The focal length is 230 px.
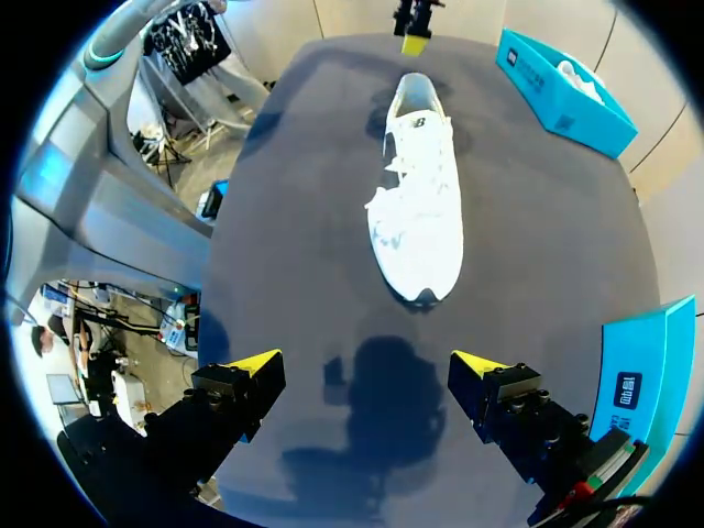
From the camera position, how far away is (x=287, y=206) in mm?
319

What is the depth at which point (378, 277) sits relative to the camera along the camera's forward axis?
0.278m

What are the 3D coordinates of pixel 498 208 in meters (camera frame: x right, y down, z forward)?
(0.188, -0.089, 0.285)

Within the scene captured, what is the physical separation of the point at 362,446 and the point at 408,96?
0.463 meters

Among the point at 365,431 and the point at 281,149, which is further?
the point at 281,149

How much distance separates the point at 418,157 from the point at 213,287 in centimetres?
33.2

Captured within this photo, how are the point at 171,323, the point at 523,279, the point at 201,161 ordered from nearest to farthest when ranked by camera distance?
the point at 523,279, the point at 171,323, the point at 201,161

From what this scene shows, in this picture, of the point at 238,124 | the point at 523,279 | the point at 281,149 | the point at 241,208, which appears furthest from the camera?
the point at 238,124

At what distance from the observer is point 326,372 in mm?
255

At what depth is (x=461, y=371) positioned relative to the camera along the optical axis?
0.088 meters

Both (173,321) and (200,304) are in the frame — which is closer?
(200,304)

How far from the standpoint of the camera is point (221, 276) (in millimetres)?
302

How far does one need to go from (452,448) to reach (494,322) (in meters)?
0.170

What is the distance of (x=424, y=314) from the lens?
26.1 centimetres

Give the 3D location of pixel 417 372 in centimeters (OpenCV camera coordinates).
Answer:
(5.8, 11.7, 24.5)

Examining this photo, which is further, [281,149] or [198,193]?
[198,193]

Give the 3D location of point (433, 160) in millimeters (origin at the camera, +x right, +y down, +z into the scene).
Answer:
(68, -112, 210)

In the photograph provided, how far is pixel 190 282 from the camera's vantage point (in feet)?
1.931

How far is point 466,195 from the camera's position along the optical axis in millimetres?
295

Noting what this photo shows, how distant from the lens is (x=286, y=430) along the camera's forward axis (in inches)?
9.35

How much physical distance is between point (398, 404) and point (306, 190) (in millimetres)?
315

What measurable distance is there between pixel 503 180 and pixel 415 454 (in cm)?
40.6

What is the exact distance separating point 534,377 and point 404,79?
1.109 ft
